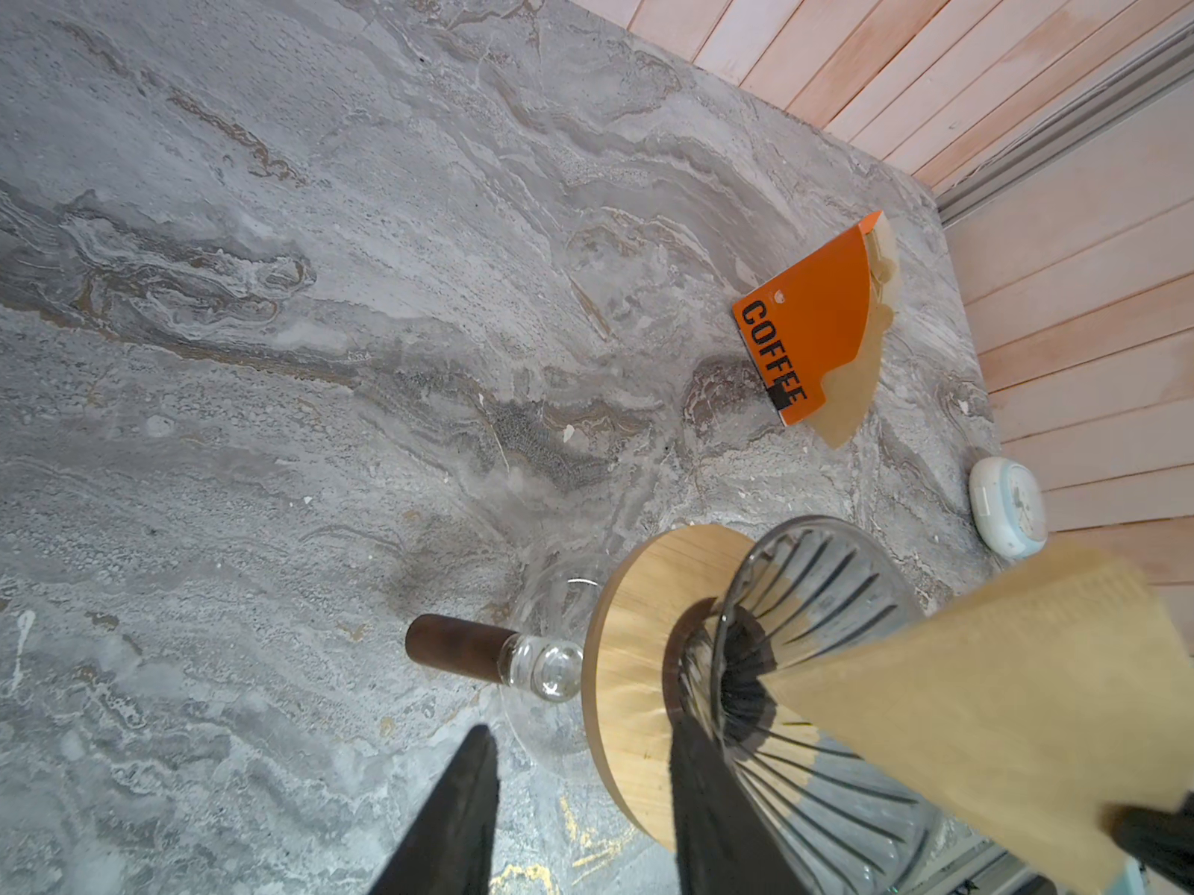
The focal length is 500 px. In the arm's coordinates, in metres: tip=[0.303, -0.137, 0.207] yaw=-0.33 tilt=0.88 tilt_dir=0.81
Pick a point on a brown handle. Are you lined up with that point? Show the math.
Brown handle: at (451, 644)
Spot straight below the gripper: (405, 678)
Offset right in the image ~ 0.007 m
Offset up in the image ~ 0.016 m
Image right, in the arm's axes = (cos(yaw), sin(yaw)) = (cos(-0.33), sin(-0.33)) = (0.946, -0.324)
Image up, in the arm's axes = (-sin(yaw), cos(yaw)) = (0.324, 0.946)
Move = offset right * image right + offset up * image up = 0.007 * (0.946, -0.324) + 0.016 * (0.324, 0.946) = (0.012, 0.013) m
Goal = tip + move = (0.303, -0.137) + (0.012, 0.013) = (0.315, -0.124) m
Distance to move = sqrt(0.012**2 + 0.013**2) = 0.018 m
Lined up (within 0.02 m)? 0.018 < 0.02, so yes
